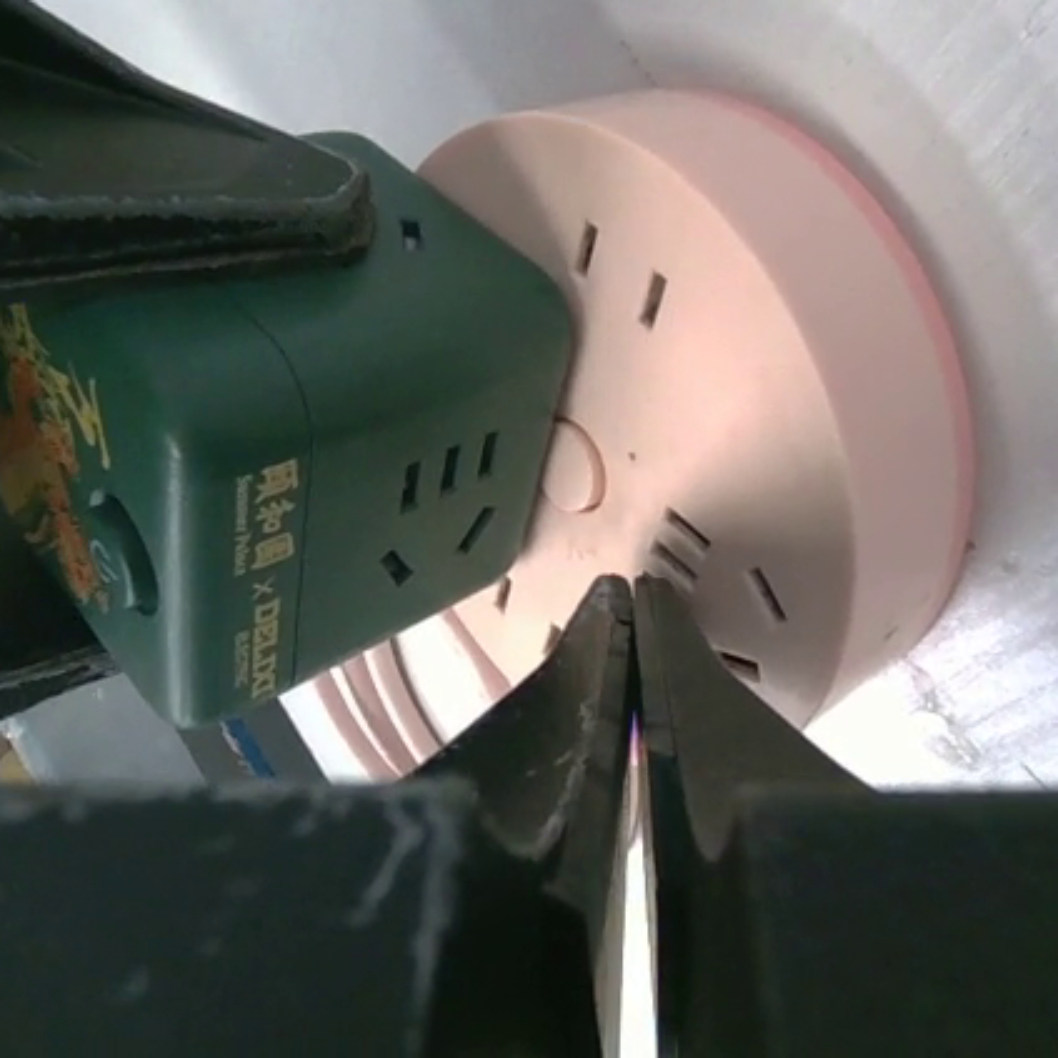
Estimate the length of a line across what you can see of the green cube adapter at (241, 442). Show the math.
Physical span ≈ 7.5 cm
Edges: (35, 547), (552, 284)
Apparent span = √((552 − 35)² + (547 − 284)²) = 580 px
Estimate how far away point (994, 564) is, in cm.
14.7
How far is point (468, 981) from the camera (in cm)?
4.0
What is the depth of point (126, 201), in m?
0.111
